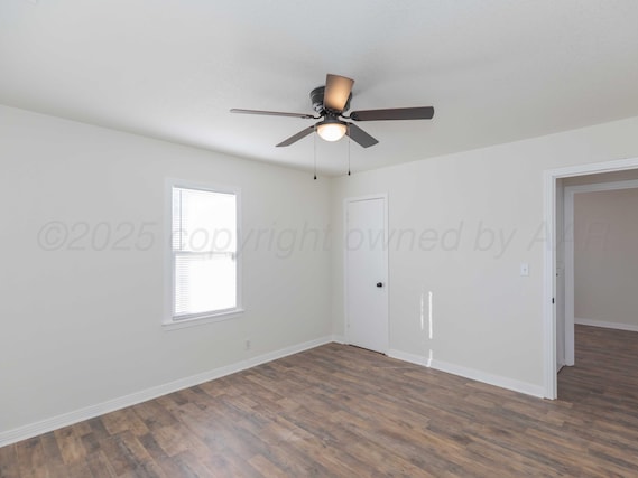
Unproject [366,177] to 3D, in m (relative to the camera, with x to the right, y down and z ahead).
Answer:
(0.68, -0.89, 4.82)

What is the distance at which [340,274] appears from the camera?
16.9ft

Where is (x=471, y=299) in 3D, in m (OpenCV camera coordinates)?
(1.74, 0.69, 3.80)

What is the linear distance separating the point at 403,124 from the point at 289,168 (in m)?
2.05

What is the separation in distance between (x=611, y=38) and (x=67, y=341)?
168 inches

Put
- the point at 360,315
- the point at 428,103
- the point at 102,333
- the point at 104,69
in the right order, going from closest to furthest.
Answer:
the point at 104,69
the point at 428,103
the point at 102,333
the point at 360,315

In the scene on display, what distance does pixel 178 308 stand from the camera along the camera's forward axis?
3.58m

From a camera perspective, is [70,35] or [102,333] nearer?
[70,35]

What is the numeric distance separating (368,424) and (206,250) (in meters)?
2.43

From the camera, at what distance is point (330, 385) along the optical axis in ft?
11.8

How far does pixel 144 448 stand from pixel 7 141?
2.57 metres

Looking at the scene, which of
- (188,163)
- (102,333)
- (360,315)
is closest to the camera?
(102,333)

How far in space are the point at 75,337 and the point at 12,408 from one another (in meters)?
0.61

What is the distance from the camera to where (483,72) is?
2.04 meters

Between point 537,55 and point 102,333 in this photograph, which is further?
point 102,333

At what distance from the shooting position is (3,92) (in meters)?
2.36

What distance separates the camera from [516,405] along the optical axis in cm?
310

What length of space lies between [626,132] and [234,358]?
177 inches

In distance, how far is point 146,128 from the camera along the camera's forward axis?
3.06m

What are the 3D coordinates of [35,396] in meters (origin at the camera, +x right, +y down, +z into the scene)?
(-2.27, 1.26, 2.71)

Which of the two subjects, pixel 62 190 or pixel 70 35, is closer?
pixel 70 35

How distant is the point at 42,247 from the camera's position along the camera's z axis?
2772 millimetres

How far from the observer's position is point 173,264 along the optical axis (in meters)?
3.52
